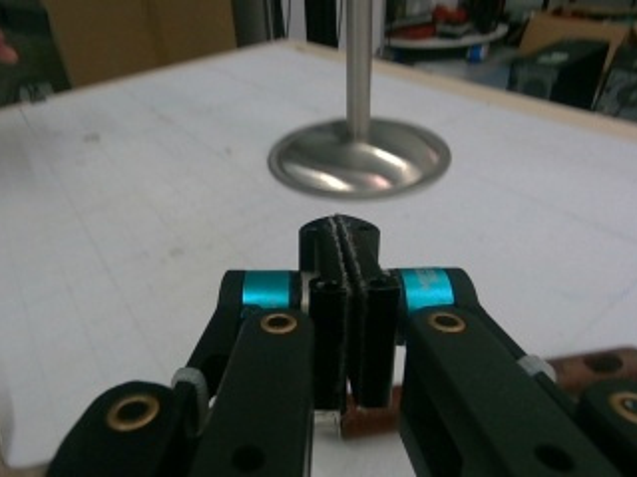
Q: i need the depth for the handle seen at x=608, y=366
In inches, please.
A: Approx. 6.9in
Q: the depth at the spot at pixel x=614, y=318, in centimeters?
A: Approx. 20.7cm
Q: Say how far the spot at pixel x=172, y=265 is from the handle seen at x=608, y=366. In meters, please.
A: Approx. 0.218m
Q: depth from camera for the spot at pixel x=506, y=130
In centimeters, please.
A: Approx. 38.0cm
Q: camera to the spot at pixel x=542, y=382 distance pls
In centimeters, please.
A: Approx. 6.3cm
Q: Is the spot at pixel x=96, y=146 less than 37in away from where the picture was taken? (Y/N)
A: Y
